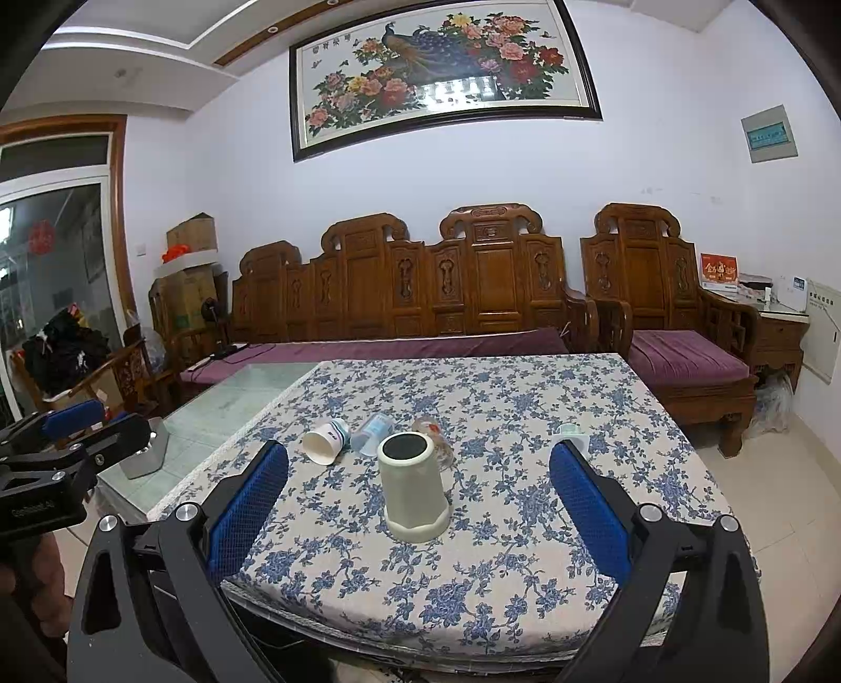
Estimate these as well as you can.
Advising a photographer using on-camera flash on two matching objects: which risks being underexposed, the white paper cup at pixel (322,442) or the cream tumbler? the white paper cup
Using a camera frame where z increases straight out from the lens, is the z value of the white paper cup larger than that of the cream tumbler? yes
